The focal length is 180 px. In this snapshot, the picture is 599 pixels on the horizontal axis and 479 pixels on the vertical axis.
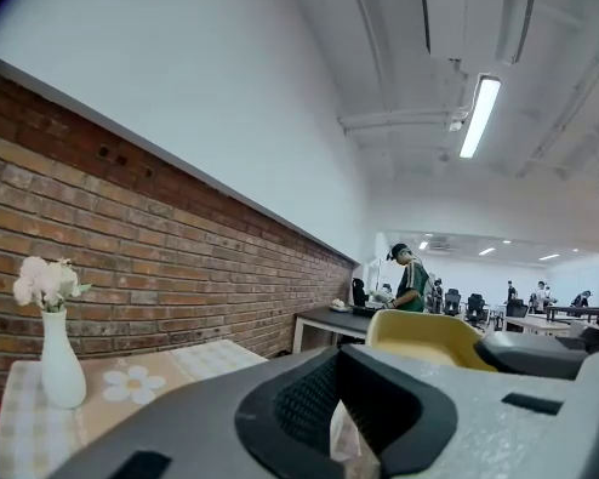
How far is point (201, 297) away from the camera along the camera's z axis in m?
0.865

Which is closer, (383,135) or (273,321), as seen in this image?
(273,321)

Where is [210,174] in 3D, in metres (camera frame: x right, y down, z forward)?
(-0.380, -0.277, 0.749)

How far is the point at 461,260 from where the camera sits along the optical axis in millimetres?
4159

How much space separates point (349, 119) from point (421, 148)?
49.52 inches

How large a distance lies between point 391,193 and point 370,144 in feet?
3.592

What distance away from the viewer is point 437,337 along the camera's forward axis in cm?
17.1

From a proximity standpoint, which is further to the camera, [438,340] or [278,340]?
[278,340]

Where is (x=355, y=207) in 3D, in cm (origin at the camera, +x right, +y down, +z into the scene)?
(81.6, -47.7, 259.2)

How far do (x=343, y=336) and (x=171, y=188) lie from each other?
123.80 inches

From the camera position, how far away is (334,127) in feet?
5.803

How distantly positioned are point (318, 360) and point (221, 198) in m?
1.015

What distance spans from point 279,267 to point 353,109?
2085 mm

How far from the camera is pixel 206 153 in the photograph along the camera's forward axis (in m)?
0.722

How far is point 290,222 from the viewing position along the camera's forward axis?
1280 millimetres

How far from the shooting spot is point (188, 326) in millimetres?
788

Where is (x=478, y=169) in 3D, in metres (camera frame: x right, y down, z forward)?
(3.166, -1.409, 2.293)

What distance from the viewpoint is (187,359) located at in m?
0.537

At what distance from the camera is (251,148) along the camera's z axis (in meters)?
0.927

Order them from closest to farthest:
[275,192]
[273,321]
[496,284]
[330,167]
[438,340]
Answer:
1. [438,340]
2. [275,192]
3. [273,321]
4. [330,167]
5. [496,284]

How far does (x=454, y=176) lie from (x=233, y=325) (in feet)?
12.818

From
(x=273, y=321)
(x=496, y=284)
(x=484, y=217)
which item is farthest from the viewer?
(x=496, y=284)

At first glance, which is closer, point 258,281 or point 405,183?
point 258,281
